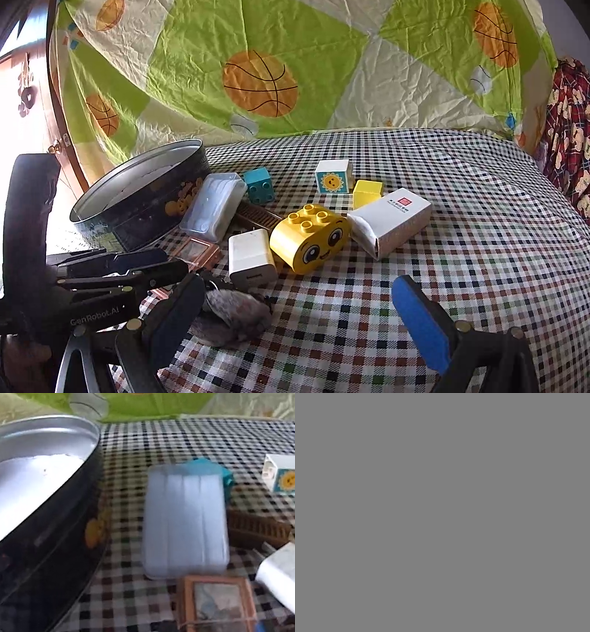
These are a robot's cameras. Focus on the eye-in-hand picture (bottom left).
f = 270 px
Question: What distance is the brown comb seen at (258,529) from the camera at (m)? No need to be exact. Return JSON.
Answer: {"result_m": 0.18}

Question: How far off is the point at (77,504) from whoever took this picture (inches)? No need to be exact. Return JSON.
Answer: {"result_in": 6}

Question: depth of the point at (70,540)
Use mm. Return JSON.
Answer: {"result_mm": 139}

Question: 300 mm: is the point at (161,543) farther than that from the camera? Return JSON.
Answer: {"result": false}

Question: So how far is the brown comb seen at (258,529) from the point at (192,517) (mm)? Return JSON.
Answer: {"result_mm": 54}

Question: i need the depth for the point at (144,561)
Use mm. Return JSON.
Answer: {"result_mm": 156}

